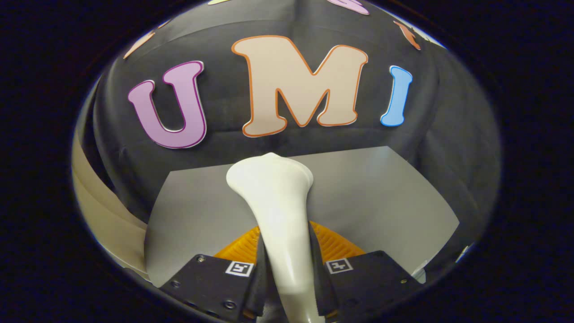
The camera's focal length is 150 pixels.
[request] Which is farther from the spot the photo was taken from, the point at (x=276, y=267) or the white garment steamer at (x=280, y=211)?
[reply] The white garment steamer at (x=280, y=211).
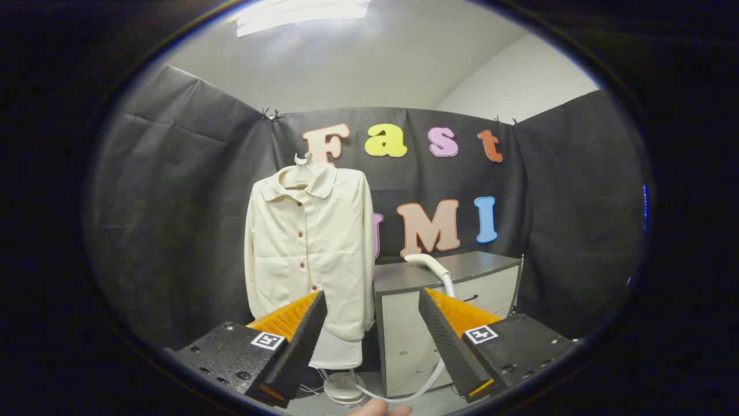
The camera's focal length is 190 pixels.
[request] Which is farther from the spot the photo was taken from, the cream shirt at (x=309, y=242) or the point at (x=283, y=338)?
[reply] The cream shirt at (x=309, y=242).
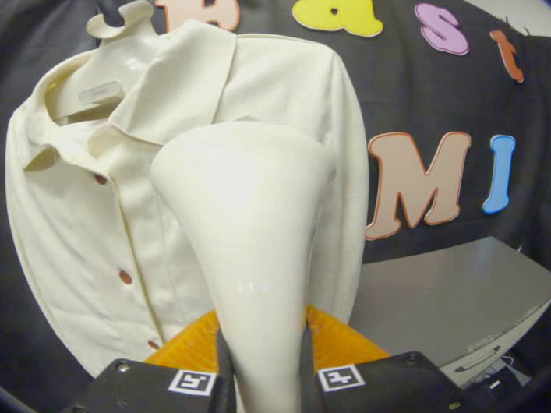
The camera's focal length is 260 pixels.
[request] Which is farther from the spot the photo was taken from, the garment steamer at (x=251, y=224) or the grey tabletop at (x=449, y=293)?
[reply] The grey tabletop.
